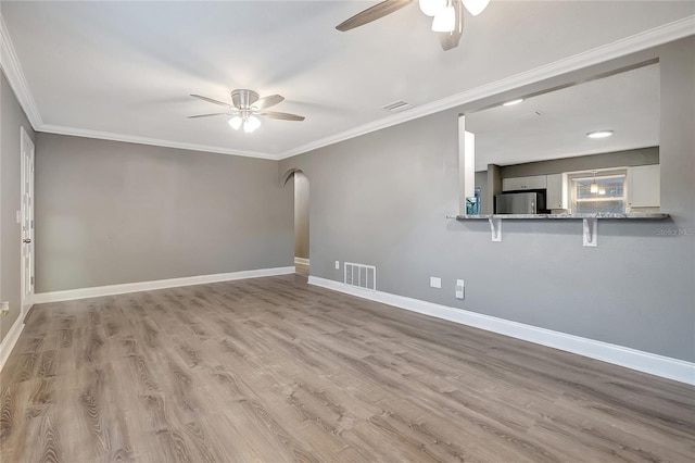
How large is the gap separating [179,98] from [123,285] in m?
3.32

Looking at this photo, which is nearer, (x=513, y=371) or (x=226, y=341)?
(x=513, y=371)

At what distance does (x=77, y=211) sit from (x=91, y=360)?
10.7ft

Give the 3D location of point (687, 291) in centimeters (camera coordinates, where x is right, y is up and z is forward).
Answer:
(238, -42, 237)

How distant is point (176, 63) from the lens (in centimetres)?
283

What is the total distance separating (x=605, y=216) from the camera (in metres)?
2.71

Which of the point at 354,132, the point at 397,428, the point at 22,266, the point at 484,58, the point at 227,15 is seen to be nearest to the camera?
the point at 397,428

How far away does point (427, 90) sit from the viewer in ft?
11.4

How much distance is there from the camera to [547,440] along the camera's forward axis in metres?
1.75

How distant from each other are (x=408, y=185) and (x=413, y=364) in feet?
7.60

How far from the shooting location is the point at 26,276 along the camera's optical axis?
4.12 metres

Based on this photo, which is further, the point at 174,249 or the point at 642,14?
the point at 174,249

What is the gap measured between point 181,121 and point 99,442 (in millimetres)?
3921

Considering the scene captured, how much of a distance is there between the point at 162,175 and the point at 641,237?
6.30m

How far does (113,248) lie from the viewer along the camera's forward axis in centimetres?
529

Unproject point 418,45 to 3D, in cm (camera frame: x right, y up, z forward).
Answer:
(54, 142, 258)

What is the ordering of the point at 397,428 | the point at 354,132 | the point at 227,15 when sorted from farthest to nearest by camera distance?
the point at 354,132
the point at 227,15
the point at 397,428

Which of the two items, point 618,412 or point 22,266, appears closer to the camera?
point 618,412

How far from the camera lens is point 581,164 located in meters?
6.72

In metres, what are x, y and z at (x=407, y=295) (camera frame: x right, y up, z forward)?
(0.78, -0.82, 4.36)

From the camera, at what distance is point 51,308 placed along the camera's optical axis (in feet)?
14.4

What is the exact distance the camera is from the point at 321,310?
4312 millimetres

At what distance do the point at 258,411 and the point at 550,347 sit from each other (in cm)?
254
